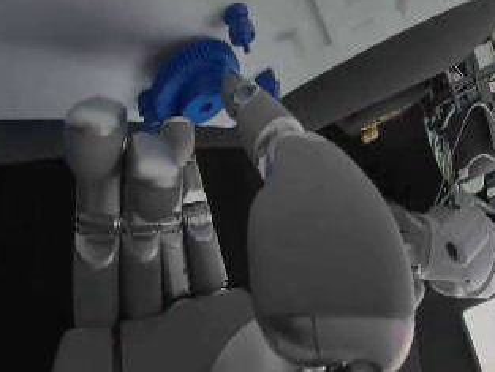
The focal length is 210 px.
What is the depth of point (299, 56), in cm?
16.8
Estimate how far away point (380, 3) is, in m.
0.110
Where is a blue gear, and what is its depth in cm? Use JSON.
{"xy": [190, 81], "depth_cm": 12.2}
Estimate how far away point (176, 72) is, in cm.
11.4
